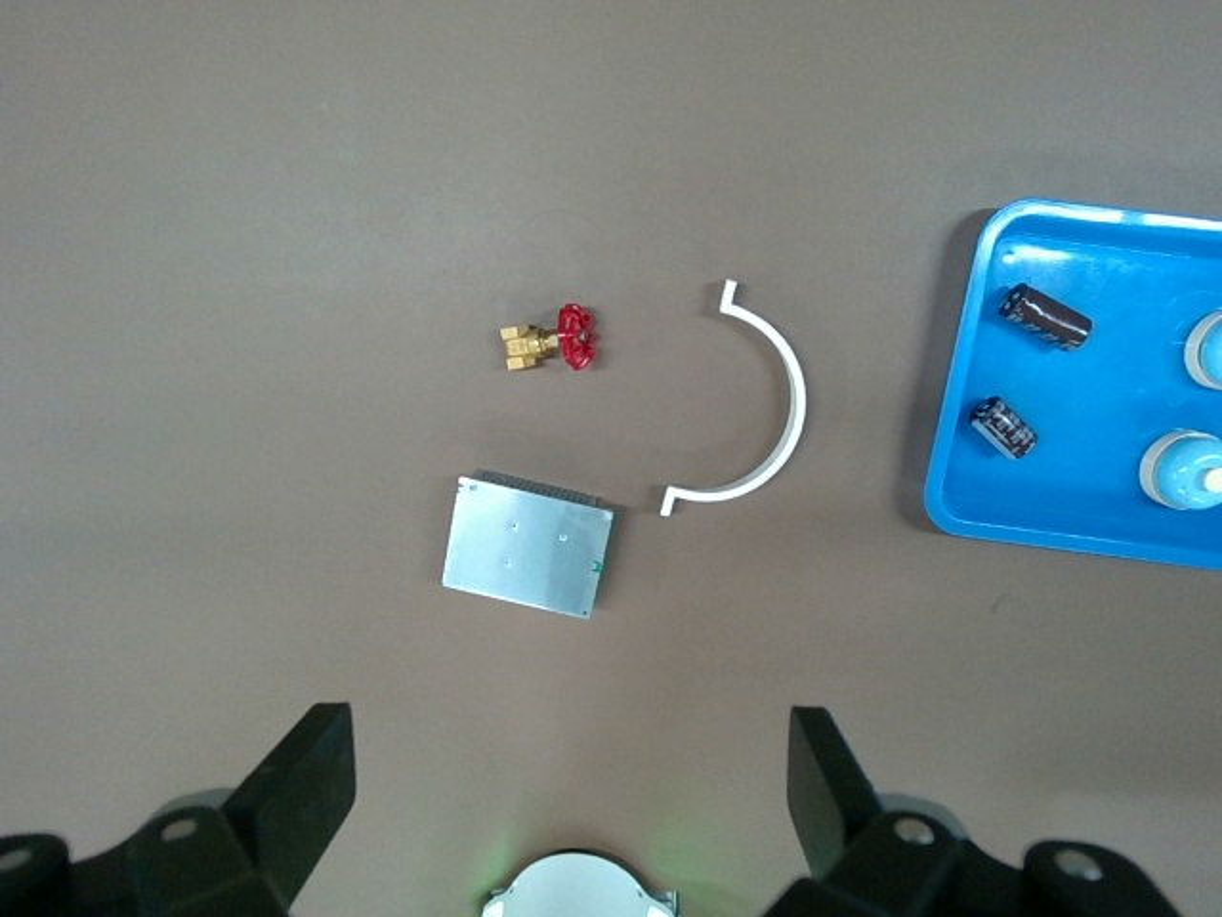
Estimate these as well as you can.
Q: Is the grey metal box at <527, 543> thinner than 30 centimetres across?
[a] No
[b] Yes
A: [b] Yes
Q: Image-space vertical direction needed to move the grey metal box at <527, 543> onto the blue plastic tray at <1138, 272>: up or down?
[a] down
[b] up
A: [b] up
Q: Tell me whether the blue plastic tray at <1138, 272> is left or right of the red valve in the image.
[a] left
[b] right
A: [b] right
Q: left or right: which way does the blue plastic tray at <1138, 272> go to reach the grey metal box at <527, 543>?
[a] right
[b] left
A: [b] left
